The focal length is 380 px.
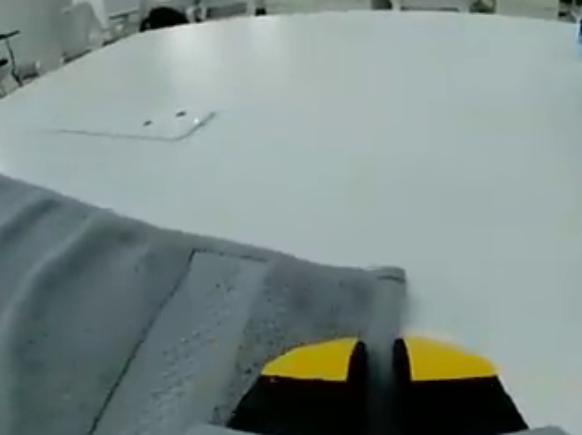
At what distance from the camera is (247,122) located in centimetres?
30.8

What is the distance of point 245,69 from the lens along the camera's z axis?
0.444m

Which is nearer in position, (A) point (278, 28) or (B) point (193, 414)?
(B) point (193, 414)

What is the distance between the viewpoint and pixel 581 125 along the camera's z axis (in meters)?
0.227

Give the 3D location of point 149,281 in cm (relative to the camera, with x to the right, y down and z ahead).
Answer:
(-6.9, 3.2, 17.7)

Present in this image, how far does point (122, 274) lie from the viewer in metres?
0.183

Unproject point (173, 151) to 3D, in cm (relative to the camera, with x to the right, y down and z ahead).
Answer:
(-9.2, -4.8, 28.6)

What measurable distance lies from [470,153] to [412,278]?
0.113 metres

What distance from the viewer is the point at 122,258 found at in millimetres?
194

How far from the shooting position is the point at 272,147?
266mm

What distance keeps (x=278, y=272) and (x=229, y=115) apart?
0.655ft

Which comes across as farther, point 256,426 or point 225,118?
point 225,118

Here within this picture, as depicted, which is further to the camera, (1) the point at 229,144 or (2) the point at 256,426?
(1) the point at 229,144

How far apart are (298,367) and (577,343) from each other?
102 mm

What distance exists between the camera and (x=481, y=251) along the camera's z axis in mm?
157

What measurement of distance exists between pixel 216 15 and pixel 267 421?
304.9 centimetres

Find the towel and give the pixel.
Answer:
(4, 325)

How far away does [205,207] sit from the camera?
0.220 meters
